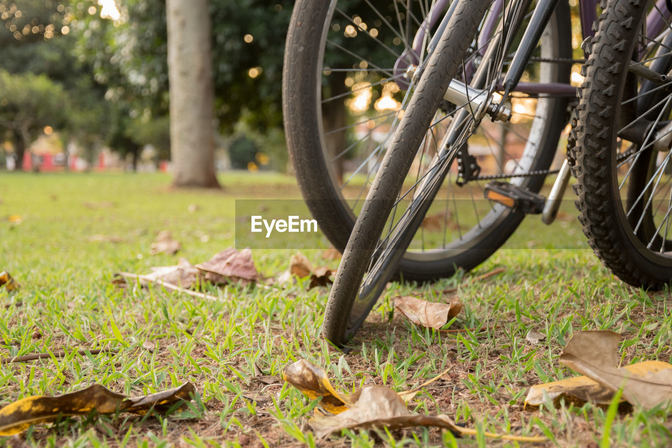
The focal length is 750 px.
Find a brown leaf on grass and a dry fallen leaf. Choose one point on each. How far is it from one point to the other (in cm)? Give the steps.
Brown leaf on grass: pixel (377, 414), depth ~ 67.9 cm
Dry fallen leaf: pixel (367, 405), depth ~ 68.5 cm
Difference across the image ~ 1.1 cm
Depth difference = 68.5 - 67.9 = 0.6 cm
Total distance = sqrt(difference across the image**2 + depth difference**2) = sqrt(1.1**2 + 0.6**2) = 1.3 cm
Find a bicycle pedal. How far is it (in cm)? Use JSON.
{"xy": [515, 197], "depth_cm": 105.3}
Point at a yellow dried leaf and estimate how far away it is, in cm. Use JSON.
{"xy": [427, 311], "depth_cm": 93.5}
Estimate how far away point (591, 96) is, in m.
0.834
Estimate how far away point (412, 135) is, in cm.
77.2
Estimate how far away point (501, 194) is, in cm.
106.7
